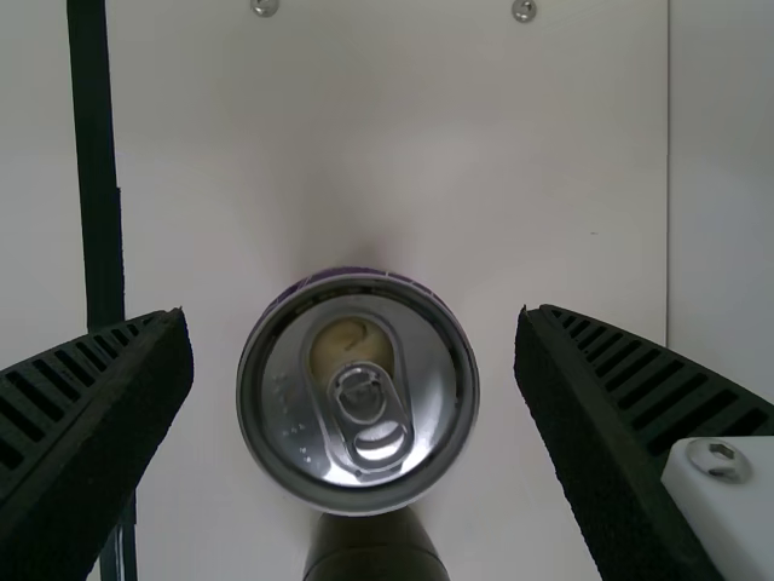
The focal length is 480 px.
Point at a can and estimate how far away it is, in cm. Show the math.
Pixel: (358, 393)
Endpoints: (270, 475), (443, 302)
Apparent span = √((443 - 270)² + (475 - 302)²) = 245 px
Real span ≈ 5.5 cm
Depth = focal length · real span / apparent span = 480 · 5.5 / 245 = 10.8 cm
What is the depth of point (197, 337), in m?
0.249
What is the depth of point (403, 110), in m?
0.253
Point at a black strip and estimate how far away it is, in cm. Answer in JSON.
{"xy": [87, 27], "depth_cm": 23.7}
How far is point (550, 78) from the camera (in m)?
0.259
